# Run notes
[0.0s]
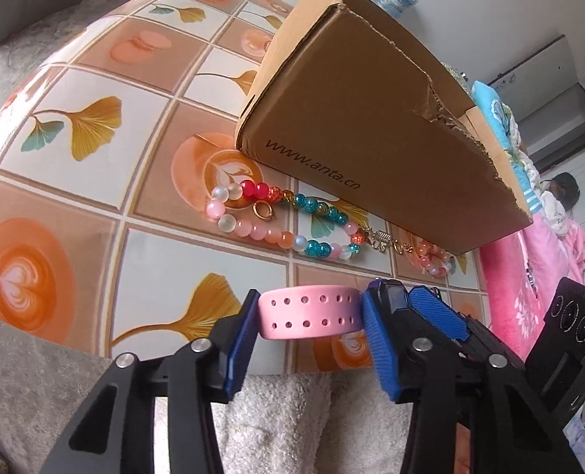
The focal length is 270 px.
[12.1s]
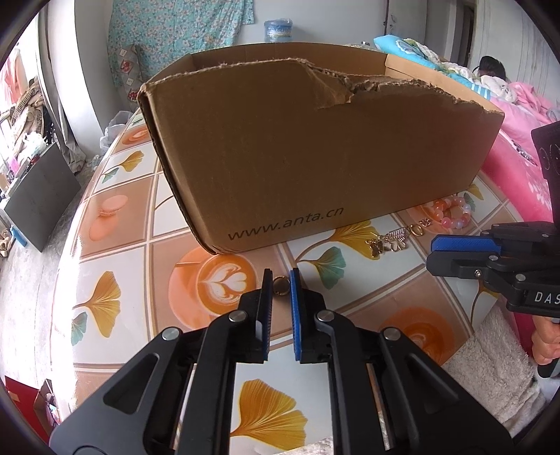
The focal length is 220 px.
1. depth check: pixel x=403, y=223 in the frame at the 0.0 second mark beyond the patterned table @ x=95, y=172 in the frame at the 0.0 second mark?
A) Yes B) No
A)
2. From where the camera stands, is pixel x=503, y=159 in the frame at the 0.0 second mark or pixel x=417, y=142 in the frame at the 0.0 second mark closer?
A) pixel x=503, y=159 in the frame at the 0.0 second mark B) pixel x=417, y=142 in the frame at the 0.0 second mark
B)
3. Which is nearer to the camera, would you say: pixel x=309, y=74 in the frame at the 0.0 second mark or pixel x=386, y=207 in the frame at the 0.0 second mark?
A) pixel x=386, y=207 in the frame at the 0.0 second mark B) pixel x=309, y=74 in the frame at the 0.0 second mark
B)
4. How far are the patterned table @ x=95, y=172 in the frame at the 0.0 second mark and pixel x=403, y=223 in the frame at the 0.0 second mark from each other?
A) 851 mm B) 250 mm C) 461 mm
B)
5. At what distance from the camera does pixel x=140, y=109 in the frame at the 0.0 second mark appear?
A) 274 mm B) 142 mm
B)
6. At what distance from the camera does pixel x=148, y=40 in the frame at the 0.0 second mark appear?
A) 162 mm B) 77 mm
A)
